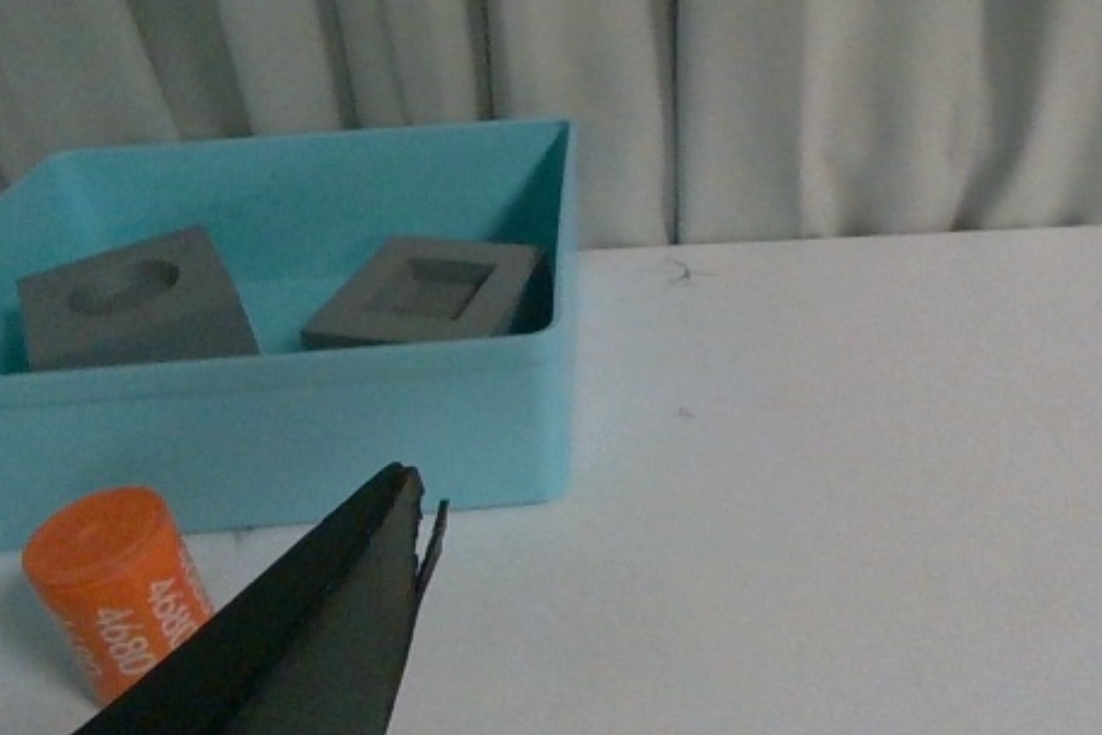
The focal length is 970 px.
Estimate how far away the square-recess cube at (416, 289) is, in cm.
46.5
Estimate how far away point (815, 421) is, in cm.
50.3
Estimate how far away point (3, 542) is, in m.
0.435
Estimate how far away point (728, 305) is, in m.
0.598
